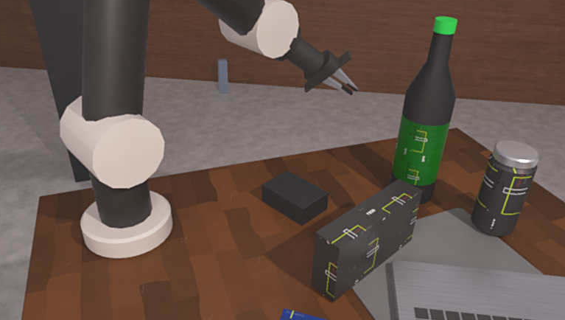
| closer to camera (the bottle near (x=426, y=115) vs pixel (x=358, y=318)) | Pixel (x=358, y=318). |
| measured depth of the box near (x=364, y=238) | 57.2 centimeters. |
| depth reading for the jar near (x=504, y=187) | 65.3 centimeters. |
